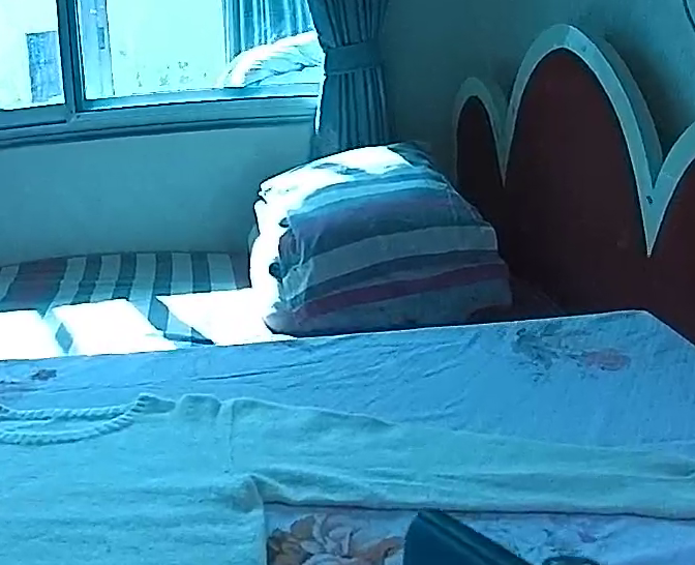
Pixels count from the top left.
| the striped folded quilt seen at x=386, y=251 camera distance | 156 cm |
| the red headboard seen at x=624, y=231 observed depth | 138 cm |
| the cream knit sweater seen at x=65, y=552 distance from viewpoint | 47 cm |
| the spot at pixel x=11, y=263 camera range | 208 cm |
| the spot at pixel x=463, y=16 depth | 211 cm |
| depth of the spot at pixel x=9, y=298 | 181 cm |
